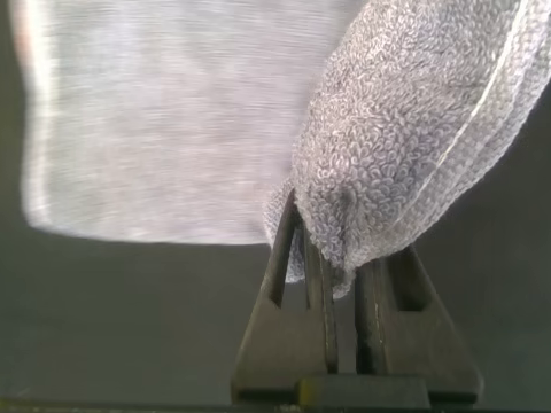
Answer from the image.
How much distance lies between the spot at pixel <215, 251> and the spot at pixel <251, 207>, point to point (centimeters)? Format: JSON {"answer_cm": 3.8}
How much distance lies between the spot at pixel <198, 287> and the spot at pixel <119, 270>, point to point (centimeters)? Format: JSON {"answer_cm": 4.9}
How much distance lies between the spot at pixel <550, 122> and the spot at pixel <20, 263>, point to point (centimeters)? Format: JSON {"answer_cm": 33.6}
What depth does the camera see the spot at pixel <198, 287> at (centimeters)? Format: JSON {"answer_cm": 24.3}
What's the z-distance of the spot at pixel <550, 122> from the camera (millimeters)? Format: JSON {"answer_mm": 213}
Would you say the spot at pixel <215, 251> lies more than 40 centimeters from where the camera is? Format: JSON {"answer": false}
